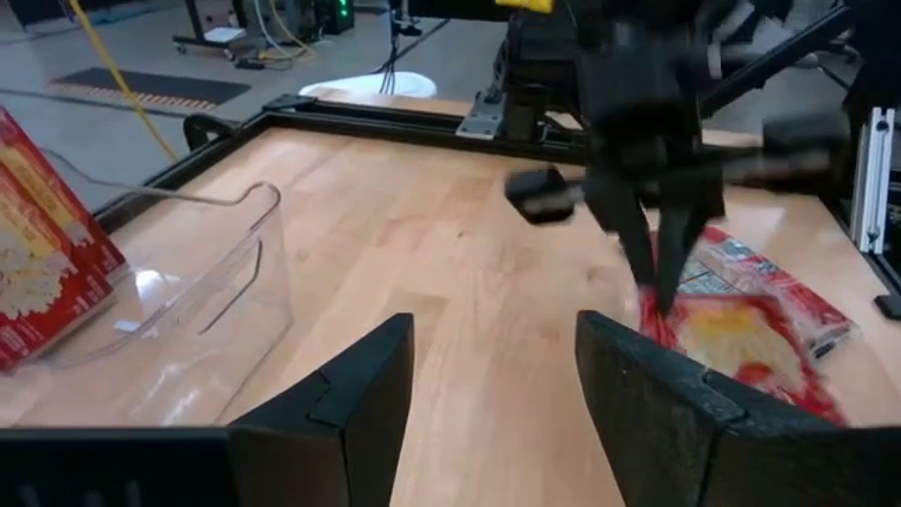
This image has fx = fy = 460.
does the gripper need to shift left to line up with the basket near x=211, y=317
yes
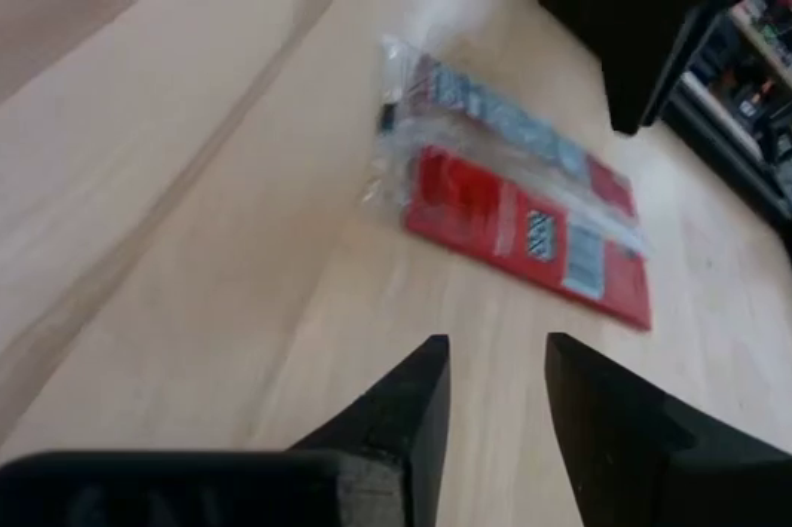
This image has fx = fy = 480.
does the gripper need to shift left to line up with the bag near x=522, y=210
no
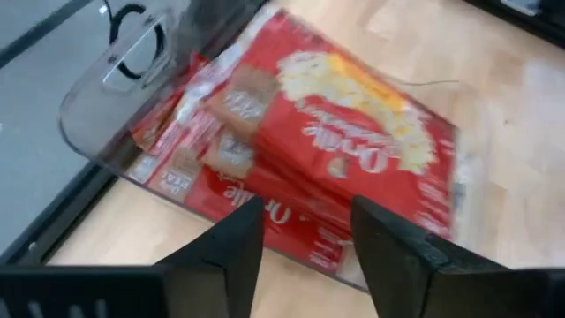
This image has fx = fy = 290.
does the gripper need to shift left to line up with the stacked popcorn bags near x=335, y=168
no
